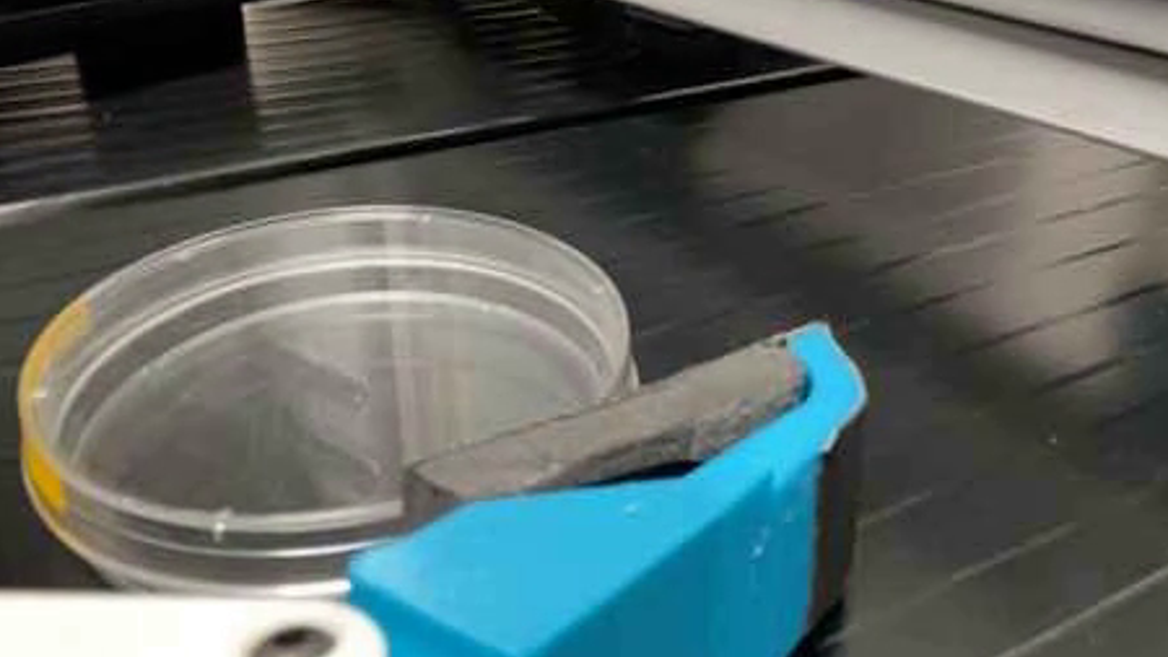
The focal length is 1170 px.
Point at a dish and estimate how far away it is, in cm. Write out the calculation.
Position in the image: (320, 388)
Opposite edges: (52, 532), (533, 230)
Size in the image = √((533 - 52)² + (532 - 230)²) = 568 px
Real size ≈ 9.7 cm
Depth = focal length · real size / size in the image = 1170 · 9.7 / 568 = 20.0 cm
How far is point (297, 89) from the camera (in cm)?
36.4
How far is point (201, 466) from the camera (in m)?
0.187
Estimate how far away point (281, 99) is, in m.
0.356
